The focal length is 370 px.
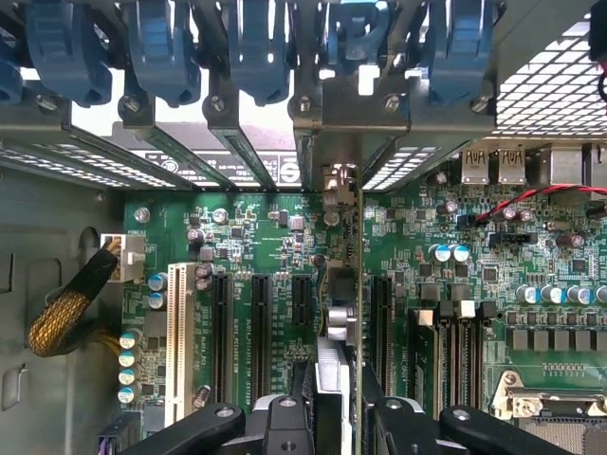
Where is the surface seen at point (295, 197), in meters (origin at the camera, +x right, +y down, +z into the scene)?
(-0.004, -0.018, 0.197)

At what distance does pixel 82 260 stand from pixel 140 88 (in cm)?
12.0

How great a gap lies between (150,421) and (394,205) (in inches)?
6.64

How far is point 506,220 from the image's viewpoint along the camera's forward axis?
18.9cm

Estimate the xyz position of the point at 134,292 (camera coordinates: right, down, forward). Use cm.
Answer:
(-8.9, 3.2, 19.7)

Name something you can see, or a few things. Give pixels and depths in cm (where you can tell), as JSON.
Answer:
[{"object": "gpu", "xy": [343, 285], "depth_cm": 12.8}, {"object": "braided cable", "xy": [66, 314]}]

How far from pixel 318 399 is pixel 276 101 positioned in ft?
0.28

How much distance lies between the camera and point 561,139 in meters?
0.16

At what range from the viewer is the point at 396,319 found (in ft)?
0.64

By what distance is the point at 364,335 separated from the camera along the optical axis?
0.19m

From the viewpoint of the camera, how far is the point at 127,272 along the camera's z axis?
179mm

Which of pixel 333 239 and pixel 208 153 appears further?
pixel 333 239

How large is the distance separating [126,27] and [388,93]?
5.9 cm

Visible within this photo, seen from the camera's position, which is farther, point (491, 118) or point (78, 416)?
point (78, 416)

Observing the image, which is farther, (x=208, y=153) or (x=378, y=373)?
(x=378, y=373)

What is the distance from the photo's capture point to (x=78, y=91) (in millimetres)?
80

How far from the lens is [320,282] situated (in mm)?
194

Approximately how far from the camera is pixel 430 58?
0.250 feet
